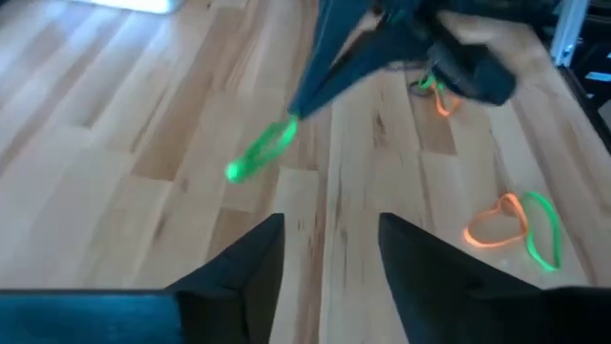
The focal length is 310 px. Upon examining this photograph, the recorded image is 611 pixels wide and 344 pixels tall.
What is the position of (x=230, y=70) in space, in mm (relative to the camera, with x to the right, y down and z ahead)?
(-88, -119, 352)

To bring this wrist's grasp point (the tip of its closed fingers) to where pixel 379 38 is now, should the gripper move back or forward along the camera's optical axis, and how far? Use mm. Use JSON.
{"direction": "forward", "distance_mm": 56}

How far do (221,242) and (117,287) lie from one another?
0.245 feet

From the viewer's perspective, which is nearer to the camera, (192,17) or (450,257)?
(450,257)

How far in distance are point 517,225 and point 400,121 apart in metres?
0.148

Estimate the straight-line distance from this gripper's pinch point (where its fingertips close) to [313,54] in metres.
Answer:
0.107

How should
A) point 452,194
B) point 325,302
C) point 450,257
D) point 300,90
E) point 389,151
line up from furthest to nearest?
point 389,151
point 452,194
point 325,302
point 300,90
point 450,257

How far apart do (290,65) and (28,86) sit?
0.882 ft

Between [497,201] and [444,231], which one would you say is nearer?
[444,231]

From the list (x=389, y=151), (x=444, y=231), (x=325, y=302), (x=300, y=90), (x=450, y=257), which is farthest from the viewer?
(x=389, y=151)

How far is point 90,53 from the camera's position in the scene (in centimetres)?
34.2

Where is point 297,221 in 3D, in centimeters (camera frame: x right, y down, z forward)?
(-0.8, 3.8, 25.5)

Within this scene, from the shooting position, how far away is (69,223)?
0.762ft

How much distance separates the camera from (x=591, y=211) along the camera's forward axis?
0.962 feet

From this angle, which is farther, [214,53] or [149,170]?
[214,53]

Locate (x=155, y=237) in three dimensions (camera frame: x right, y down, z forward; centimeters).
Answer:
(-11.6, 4.8, 23.4)

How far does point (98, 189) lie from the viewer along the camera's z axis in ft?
0.823

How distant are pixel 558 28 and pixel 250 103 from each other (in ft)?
1.510

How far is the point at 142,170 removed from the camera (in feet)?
0.870

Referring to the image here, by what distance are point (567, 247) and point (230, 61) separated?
38.5 cm

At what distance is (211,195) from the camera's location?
26.0 centimetres

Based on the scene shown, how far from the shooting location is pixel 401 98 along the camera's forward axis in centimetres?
35.6

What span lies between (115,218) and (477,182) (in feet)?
1.055

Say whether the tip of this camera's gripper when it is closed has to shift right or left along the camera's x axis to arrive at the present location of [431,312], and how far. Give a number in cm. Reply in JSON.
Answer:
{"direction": "right", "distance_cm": 1.9}

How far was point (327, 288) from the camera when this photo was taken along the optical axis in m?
0.227

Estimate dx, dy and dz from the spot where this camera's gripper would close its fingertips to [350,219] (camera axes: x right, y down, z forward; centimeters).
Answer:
(2.6, 1.8, 15.1)

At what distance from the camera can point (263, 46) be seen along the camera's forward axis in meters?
0.383
